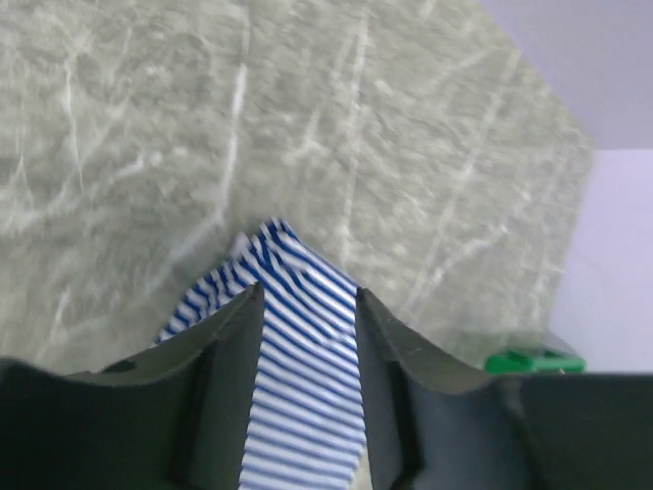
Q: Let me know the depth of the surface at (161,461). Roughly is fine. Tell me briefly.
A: The surface at (161,461) sits about 63 mm away.
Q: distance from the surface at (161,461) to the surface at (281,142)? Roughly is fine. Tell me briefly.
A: Best guess: 239 mm.
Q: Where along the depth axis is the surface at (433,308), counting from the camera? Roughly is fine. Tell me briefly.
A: About 439 mm.
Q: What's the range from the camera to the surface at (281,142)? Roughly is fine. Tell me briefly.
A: Roughly 276 mm from the viewpoint.
